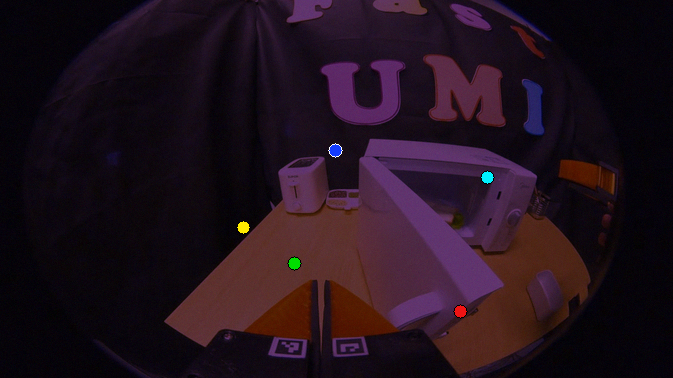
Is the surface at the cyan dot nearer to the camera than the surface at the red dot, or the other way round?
the surface at the red dot
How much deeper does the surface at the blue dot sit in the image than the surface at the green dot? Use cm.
approximately 35.6 cm
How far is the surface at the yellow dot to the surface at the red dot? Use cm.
approximately 78.7 cm
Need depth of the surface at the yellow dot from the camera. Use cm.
approximately 72.7 cm
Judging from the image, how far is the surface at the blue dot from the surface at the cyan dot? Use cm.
approximately 56.1 cm
